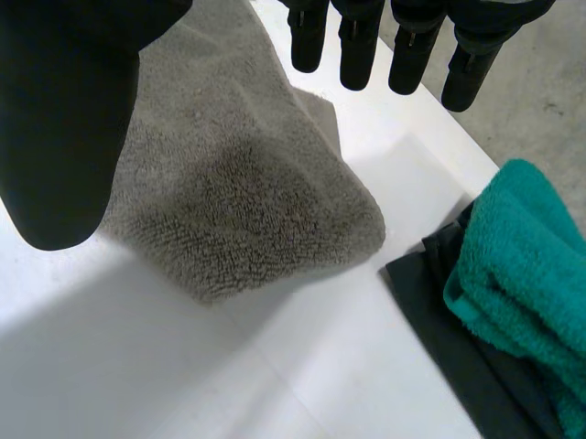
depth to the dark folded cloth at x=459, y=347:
26.4 centimetres
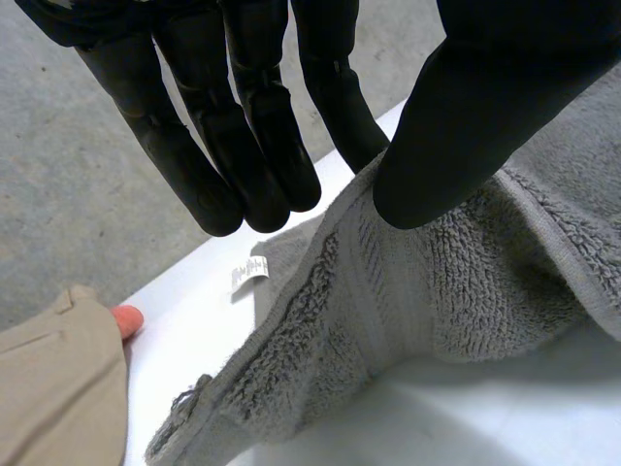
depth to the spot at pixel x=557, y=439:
17.7 centimetres
